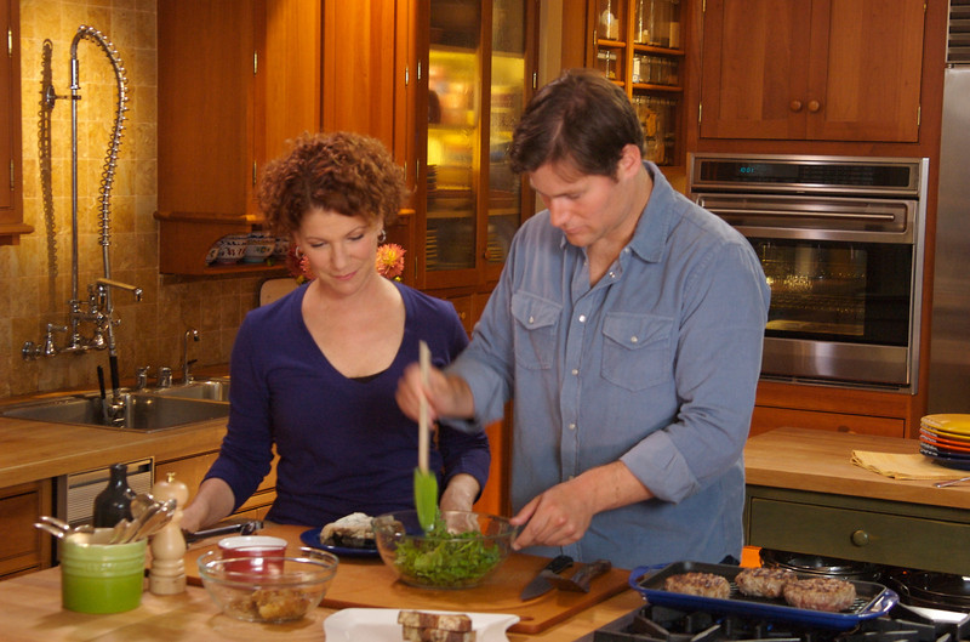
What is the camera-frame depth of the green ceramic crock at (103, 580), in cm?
177.4
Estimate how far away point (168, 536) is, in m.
1.856
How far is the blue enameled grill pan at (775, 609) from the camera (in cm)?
167.5
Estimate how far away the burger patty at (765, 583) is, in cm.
171.7
